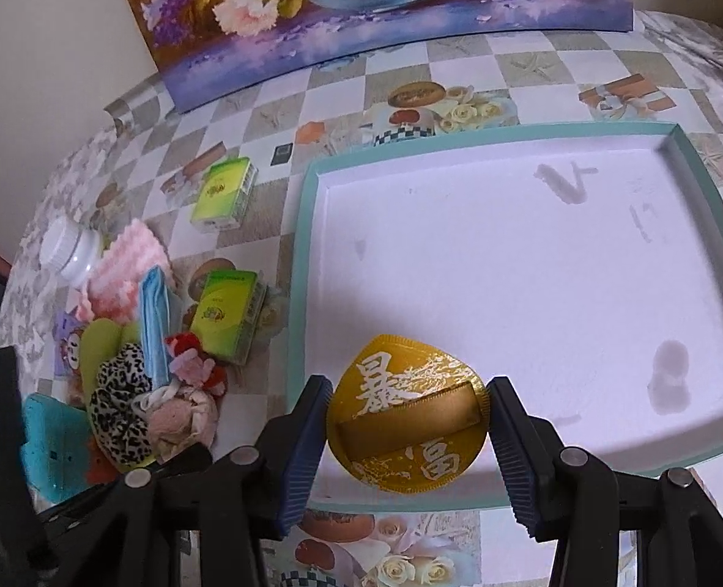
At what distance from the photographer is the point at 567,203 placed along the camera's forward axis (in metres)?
0.230

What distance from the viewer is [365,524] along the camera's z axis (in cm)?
19.8

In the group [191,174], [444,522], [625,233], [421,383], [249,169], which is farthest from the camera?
[191,174]

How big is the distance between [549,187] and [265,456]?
249mm

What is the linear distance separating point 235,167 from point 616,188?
0.319m

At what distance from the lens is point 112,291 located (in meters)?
0.304

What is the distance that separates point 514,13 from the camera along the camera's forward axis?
304 mm

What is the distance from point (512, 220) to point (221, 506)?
0.237 m

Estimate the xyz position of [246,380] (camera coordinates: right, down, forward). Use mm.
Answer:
(-84, 63, 259)

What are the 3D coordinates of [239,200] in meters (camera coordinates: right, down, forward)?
(-0.108, -0.080, 0.309)

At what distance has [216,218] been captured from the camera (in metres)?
0.302

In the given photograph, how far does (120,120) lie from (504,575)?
0.762m

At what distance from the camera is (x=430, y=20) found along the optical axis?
33.0 centimetres

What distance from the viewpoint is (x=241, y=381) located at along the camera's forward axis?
260mm

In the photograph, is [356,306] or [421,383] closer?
[421,383]

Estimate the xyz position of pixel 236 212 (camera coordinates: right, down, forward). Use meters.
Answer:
(-0.109, -0.068, 0.308)

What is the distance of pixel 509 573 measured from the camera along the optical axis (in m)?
0.160

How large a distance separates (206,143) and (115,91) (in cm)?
35.5

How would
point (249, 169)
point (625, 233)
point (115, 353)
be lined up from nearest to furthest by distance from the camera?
point (625, 233) < point (115, 353) < point (249, 169)

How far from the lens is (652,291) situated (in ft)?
0.619

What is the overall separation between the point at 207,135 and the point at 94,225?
0.212 metres

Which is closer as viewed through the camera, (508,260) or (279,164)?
(508,260)

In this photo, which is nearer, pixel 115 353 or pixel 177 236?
pixel 115 353
